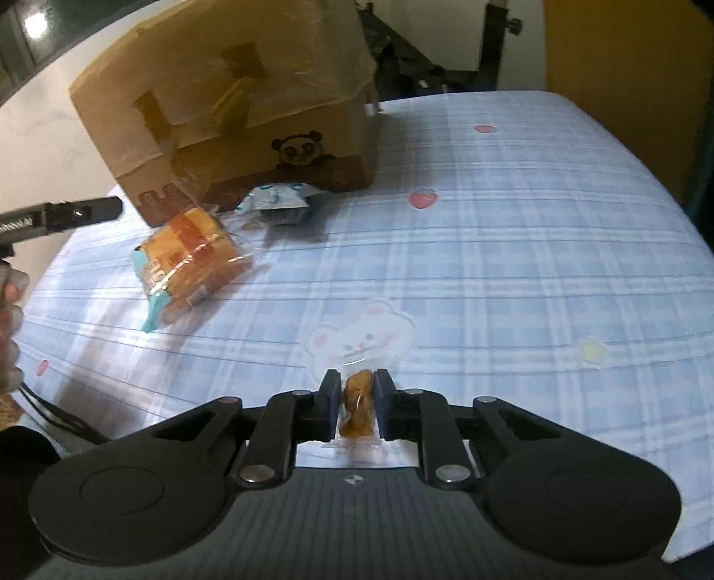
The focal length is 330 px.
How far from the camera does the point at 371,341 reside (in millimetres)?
195

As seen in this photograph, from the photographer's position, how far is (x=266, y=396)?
7.34 inches

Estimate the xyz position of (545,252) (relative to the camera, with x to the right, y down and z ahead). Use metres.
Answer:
(0.133, -0.030, 0.203)

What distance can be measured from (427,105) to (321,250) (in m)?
0.32

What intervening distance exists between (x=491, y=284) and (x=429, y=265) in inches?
1.73

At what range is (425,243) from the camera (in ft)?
0.77

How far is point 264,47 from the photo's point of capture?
0.20 m

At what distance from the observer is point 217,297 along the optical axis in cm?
25.2

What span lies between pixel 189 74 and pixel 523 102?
0.43 m

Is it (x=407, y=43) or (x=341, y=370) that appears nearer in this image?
(x=341, y=370)

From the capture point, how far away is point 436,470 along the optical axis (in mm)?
57

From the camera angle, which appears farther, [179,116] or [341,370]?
[179,116]

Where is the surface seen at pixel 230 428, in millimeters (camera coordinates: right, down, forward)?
(-31, 33, 74)

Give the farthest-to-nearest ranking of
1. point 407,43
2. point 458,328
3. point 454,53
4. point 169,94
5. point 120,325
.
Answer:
point 454,53 → point 407,43 → point 120,325 → point 169,94 → point 458,328

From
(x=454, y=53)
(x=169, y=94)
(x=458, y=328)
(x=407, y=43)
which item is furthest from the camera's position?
(x=454, y=53)

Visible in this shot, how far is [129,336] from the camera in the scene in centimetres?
25.0

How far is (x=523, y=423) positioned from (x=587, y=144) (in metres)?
0.37

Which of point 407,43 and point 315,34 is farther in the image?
point 407,43

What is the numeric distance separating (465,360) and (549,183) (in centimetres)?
19.3

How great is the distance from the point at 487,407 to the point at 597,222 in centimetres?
21.8

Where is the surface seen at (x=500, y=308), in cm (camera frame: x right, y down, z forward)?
(8.8, 0.8, 18.6)

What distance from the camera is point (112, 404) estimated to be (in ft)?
0.68

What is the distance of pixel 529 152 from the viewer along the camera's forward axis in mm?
287
